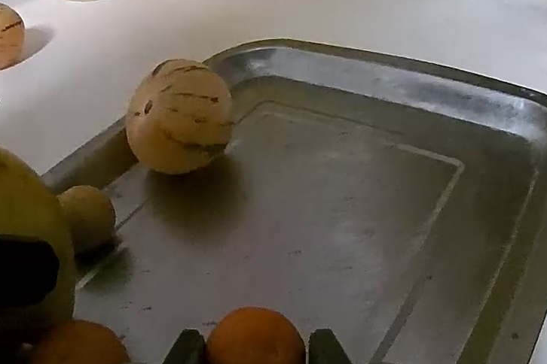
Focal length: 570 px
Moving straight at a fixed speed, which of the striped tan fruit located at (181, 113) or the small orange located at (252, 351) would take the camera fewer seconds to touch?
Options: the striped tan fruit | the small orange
the small orange
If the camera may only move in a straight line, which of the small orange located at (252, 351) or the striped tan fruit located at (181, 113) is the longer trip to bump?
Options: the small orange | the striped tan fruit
the striped tan fruit
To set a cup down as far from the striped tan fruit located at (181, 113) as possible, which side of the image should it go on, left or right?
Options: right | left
right
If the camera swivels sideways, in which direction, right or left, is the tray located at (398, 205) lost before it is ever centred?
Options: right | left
left
